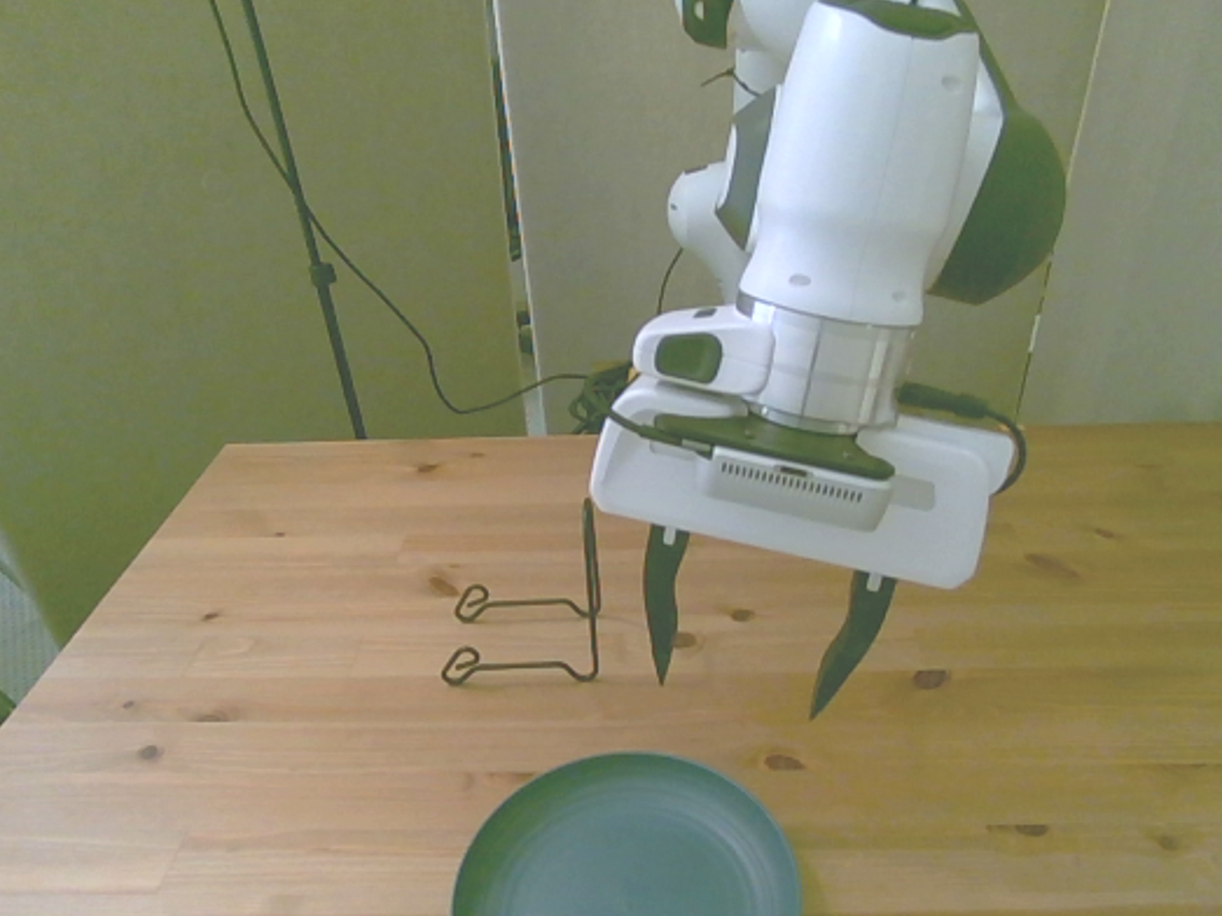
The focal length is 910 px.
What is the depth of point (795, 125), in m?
0.381
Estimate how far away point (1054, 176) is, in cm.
45.4
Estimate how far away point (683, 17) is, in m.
0.773
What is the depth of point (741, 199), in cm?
44.1
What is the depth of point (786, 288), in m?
0.398
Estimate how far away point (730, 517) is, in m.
0.461
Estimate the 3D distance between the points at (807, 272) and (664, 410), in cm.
9.5
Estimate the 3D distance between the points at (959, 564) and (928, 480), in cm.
4.5
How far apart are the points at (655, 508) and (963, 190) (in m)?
0.220
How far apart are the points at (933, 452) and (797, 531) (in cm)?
7.5
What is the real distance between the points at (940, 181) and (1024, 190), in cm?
9.9
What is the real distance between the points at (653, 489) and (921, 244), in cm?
17.1
